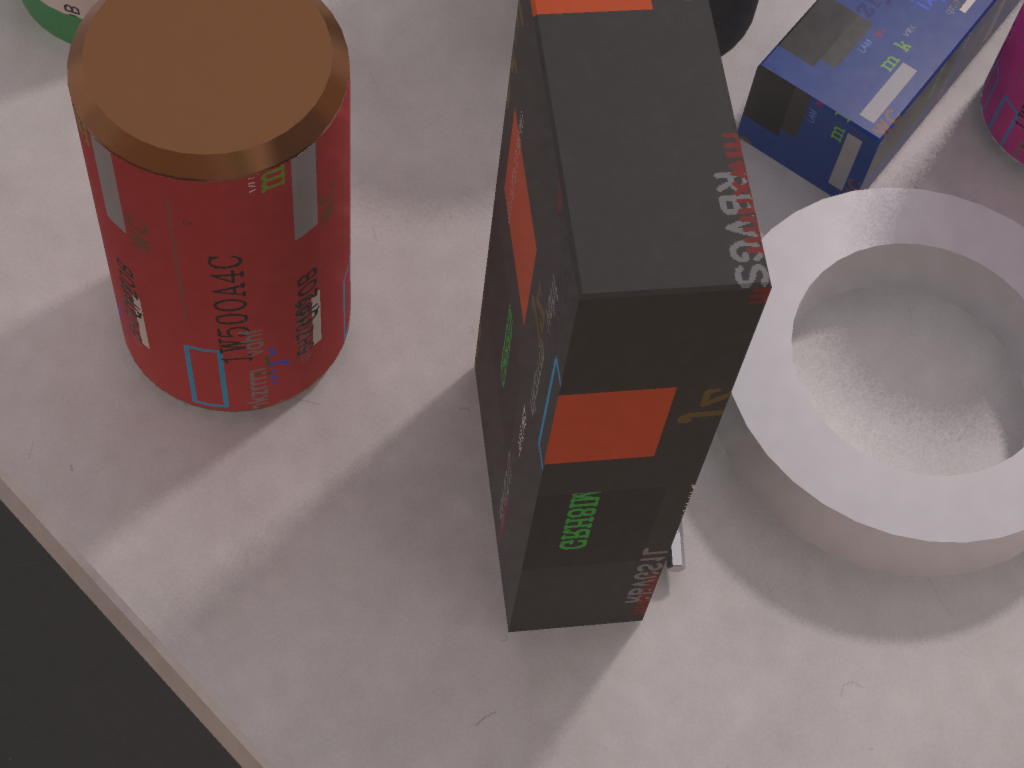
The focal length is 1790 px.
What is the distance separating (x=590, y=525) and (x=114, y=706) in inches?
31.00

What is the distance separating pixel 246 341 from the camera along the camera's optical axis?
0.474 metres

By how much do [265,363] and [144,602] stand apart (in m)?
0.072

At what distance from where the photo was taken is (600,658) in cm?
48.5

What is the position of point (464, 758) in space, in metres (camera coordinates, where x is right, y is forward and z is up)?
(-0.012, 0.469, -0.098)

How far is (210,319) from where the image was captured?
1.518 ft

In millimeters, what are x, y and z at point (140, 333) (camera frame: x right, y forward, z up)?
(-101, 487, 14)

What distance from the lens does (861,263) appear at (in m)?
0.535

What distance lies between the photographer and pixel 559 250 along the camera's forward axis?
35.3 centimetres

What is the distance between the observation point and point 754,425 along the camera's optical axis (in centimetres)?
49.6

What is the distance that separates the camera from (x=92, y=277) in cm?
53.0

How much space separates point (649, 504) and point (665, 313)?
0.089 meters

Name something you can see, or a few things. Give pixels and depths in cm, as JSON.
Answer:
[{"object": "box", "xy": [610, 299], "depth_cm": 33.5}]

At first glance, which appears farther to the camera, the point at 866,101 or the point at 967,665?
the point at 866,101

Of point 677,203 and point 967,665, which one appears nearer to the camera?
point 677,203

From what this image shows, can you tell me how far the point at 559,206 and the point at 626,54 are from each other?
3.7 cm

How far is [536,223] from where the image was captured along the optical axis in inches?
14.99
